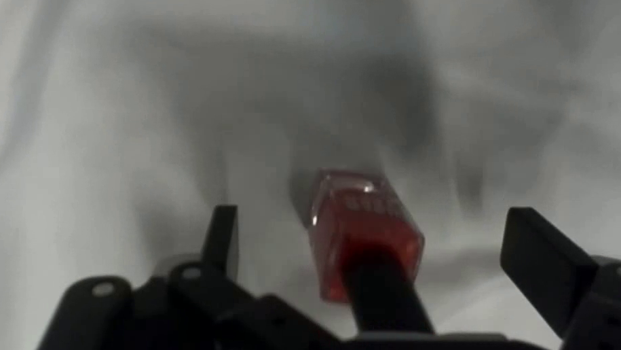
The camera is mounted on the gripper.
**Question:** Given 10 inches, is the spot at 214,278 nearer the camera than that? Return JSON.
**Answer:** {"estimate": true}

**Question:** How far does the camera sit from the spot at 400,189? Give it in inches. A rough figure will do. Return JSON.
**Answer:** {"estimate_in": 7}

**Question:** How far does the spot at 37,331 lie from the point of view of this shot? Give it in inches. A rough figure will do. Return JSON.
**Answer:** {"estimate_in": 8}

